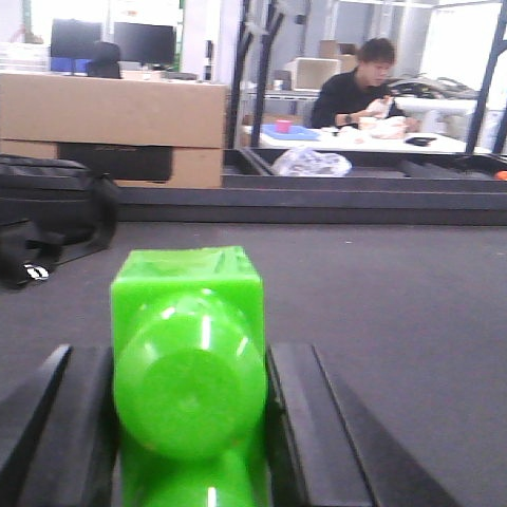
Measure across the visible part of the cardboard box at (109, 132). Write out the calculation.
True size ~ 16.0 cm
Edges: (108, 162), (113, 79)
Size in the image = sqrt((113 - 108)**2 + (162 - 79)**2) = 83 px
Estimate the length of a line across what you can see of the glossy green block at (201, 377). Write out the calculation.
True size ~ 2.6 cm
Edges: (114, 380), (265, 376)
Size in the image = sqrt((265 - 114)**2 + (380 - 376)**2) = 151 px
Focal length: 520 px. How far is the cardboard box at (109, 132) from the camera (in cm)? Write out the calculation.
Distance from the camera = focal length * true size / size in the image = 520 * 16.0 / 83 = 100.2 cm
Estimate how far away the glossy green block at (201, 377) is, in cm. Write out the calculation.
Distance from the camera = focal length * true size / size in the image = 520 * 2.6 / 151 = 9.0 cm
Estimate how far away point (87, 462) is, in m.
0.079
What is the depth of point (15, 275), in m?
0.764
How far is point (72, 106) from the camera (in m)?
1.004
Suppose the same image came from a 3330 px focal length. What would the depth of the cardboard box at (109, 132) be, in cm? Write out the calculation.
Distance from the camera = focal length * true size / size in the image = 3330 * 16.0 / 83 = 641.9 cm
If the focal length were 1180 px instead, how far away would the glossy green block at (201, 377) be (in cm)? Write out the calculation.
Distance from the camera = focal length * true size / size in the image = 1180 * 2.6 / 151 = 20.3 cm
